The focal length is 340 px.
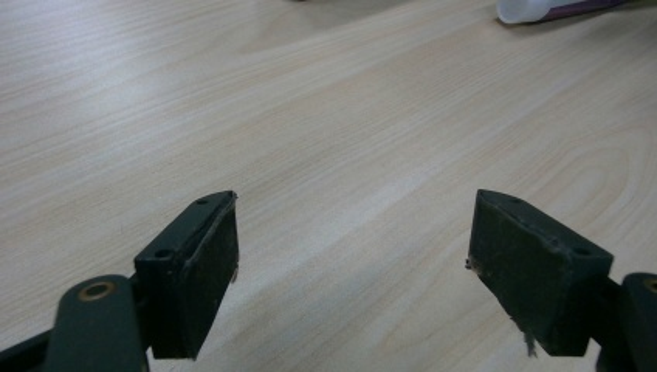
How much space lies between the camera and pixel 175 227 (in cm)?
7.6

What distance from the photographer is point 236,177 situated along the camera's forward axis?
15.4cm

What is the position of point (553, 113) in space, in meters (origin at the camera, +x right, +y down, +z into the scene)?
(0.135, -0.043, 0.200)

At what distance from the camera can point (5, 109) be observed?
163mm

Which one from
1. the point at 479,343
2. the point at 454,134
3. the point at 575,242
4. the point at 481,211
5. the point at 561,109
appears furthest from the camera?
the point at 561,109

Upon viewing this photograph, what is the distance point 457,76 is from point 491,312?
14.5 cm

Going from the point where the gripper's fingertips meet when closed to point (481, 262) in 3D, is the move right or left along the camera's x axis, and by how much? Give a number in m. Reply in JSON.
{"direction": "right", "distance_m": 0.032}

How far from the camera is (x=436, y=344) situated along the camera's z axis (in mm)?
121

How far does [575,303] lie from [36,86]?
0.240m

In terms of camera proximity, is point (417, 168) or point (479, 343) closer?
point (479, 343)

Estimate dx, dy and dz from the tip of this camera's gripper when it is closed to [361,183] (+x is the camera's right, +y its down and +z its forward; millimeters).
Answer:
(6, -9, 45)

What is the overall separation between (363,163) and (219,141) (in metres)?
0.071

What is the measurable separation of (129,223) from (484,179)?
163mm

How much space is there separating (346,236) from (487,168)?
0.085m

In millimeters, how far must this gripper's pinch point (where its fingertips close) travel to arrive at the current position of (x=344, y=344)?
49

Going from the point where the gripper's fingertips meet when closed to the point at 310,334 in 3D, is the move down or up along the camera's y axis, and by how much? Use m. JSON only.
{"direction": "down", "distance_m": 0.045}

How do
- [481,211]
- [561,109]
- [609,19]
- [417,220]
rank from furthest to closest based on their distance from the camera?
[609,19]
[561,109]
[417,220]
[481,211]

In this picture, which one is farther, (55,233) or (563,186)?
(563,186)

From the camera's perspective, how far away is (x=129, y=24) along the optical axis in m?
0.211

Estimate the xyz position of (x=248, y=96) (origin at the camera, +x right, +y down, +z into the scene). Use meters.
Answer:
(-0.044, -0.049, 0.184)

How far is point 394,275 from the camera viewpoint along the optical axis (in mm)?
135

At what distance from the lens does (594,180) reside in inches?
6.82

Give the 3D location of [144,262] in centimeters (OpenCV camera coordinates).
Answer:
(-3.5, 1.5, 6.4)

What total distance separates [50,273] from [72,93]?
100 mm

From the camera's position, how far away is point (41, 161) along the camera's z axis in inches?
5.84

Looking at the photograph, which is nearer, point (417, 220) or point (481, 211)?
point (481, 211)

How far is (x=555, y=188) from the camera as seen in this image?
16.8 cm
